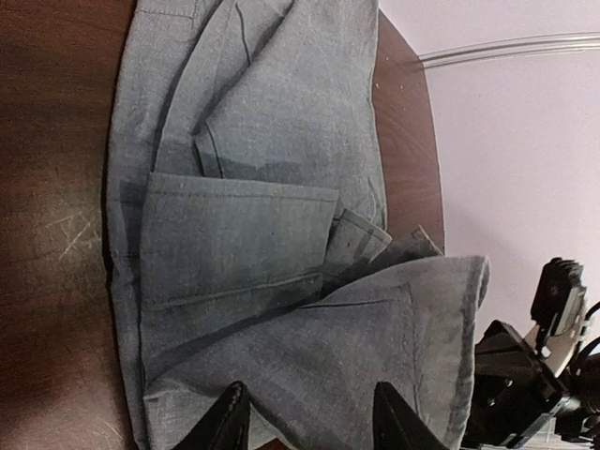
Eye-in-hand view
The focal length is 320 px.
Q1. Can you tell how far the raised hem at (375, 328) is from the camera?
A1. approximately 14 centimetres

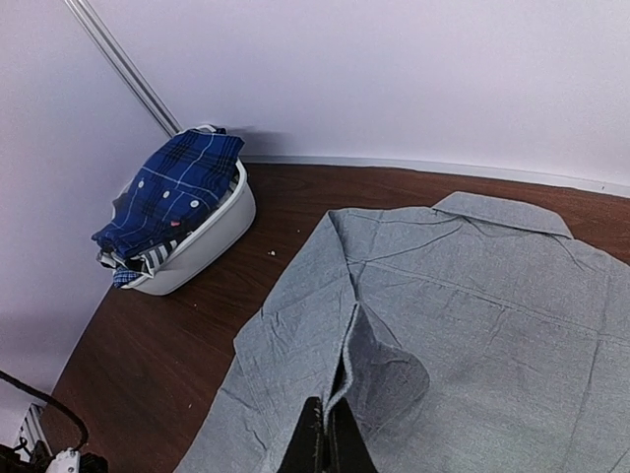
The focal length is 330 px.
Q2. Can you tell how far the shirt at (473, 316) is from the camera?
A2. approximately 30 centimetres

